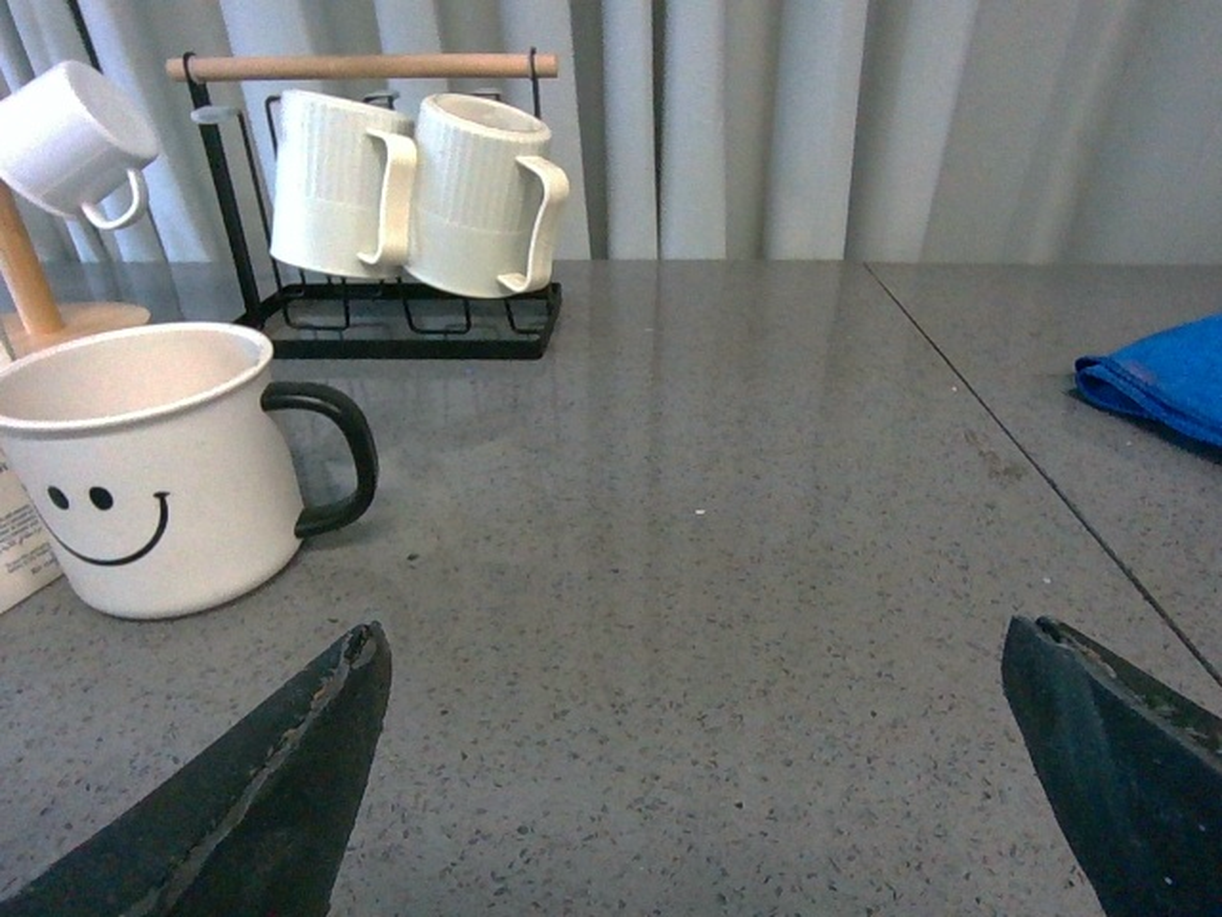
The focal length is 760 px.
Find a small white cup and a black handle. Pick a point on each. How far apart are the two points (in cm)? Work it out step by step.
Small white cup: at (346, 157), depth ≈ 43.0 cm
Black handle: at (281, 396), depth ≈ 28.1 cm
Gap across the image ≈ 15.3 cm
Depth gap = 43.0 − 28.1 = 14.9 cm
Total distance = √(gap across the image² + depth gap²) = √(15.3² + 14.9²) = 21.4 cm
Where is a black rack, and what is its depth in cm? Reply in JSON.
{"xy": [333, 319], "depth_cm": 58.0}
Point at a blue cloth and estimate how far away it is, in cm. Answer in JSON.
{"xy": [1165, 377], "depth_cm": 40.9}
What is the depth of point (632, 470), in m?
0.38
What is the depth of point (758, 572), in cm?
30.6
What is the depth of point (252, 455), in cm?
27.9
